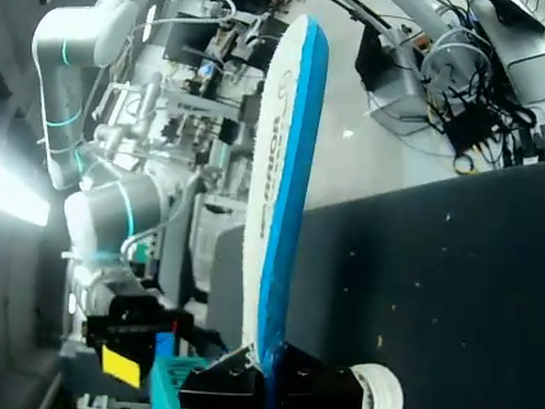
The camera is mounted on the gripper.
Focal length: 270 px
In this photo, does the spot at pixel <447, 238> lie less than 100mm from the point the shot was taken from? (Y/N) N
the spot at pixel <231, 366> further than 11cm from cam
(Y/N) N
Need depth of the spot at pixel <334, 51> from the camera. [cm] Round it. 185cm
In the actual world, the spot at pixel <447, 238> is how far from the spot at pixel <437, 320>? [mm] 73mm
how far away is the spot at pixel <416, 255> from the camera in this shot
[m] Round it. 0.23m
